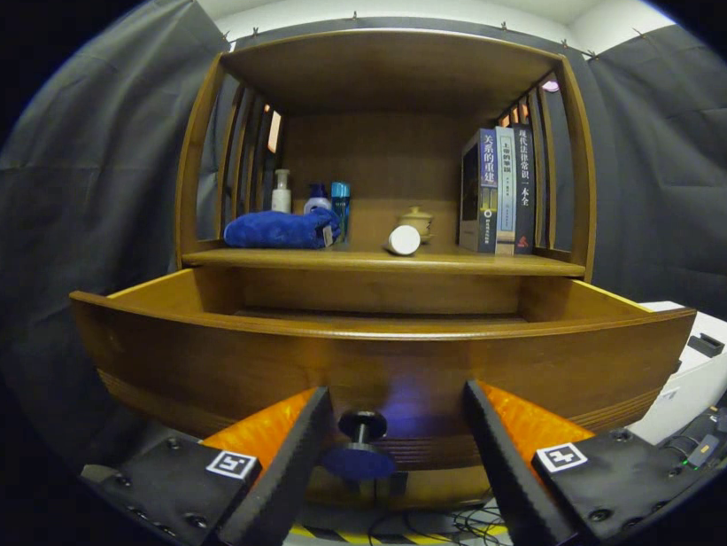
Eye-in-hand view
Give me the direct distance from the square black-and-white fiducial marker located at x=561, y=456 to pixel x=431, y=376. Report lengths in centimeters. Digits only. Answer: 9.2
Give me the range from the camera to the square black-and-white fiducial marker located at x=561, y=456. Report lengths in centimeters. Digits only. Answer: 5.7
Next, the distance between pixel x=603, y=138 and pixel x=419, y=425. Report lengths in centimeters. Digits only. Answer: 123.4
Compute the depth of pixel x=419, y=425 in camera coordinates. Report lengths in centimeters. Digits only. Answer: 15.1
